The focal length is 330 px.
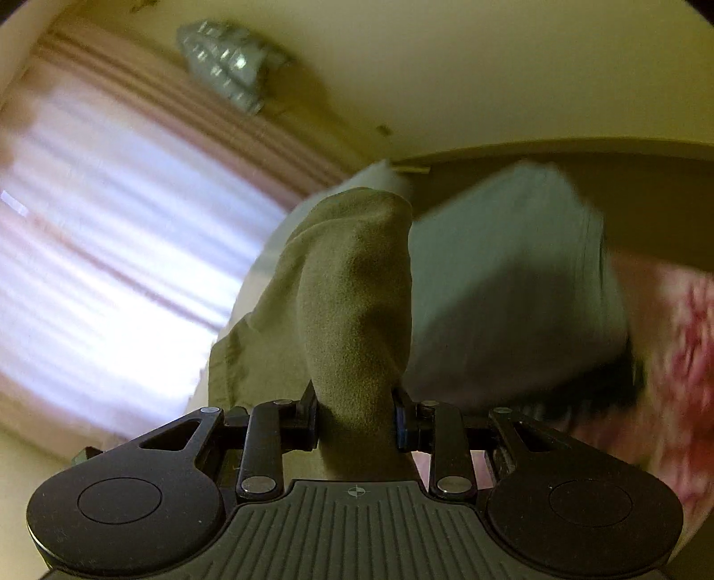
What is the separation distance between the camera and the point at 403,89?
143.8 cm

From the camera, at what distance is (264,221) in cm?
172.0

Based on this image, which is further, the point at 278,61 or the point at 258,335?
the point at 278,61

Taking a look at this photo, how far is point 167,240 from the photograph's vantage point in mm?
1517

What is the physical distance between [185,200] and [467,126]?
151.1 cm

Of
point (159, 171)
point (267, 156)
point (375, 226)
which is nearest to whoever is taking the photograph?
point (375, 226)

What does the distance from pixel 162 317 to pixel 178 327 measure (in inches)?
4.13

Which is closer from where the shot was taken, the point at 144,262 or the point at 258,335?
the point at 258,335

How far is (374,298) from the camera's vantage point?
0.129m

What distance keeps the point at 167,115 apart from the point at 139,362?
1.358 metres

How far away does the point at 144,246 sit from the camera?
1.469 m

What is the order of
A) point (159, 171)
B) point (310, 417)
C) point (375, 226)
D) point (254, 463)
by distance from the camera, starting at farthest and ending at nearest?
point (159, 171)
point (375, 226)
point (310, 417)
point (254, 463)

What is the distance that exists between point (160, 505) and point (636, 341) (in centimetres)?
45.6

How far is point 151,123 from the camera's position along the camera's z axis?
1332 millimetres

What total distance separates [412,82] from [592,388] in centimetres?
159.9

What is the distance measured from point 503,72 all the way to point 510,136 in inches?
15.73

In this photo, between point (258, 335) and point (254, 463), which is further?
point (258, 335)

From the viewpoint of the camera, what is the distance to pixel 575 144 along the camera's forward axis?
106.8 cm

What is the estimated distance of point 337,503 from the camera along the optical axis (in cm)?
5.4

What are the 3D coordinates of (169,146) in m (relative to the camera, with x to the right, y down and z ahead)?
(-0.984, -0.866, 1.409)

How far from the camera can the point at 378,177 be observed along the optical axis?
880 mm

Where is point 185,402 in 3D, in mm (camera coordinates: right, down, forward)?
(-992, 534, 1710)

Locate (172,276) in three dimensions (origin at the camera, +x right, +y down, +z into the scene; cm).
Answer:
(-96.7, -18.0, 156.6)
